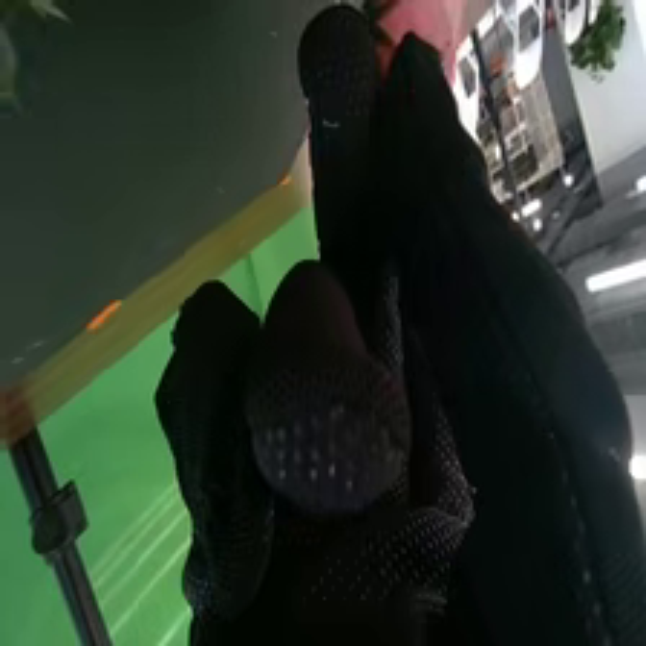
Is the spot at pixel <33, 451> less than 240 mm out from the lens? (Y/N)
N
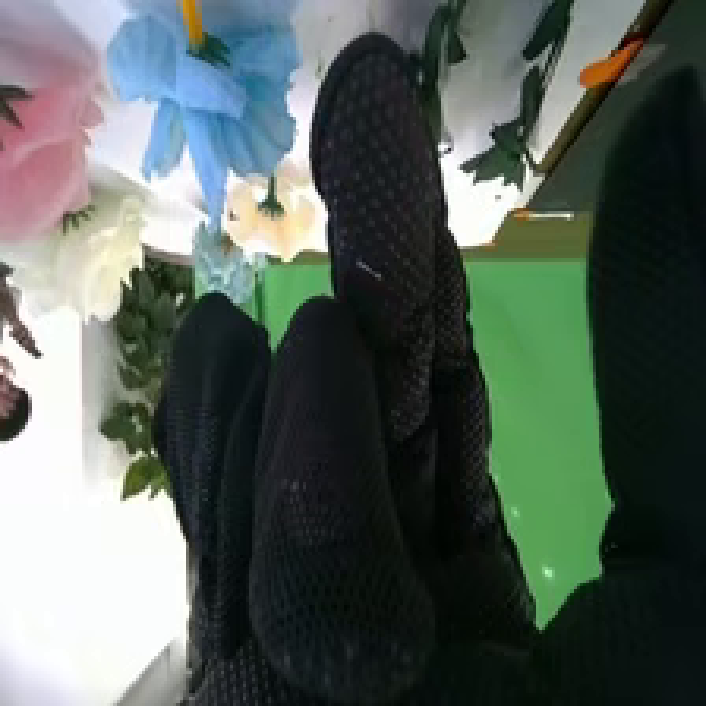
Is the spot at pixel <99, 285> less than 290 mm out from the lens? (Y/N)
Y
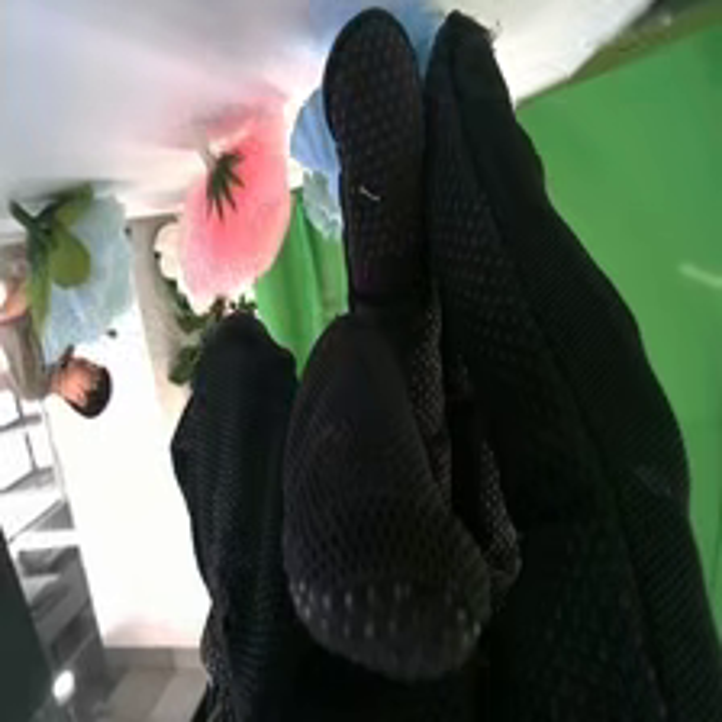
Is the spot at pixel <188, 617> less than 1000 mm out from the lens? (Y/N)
N
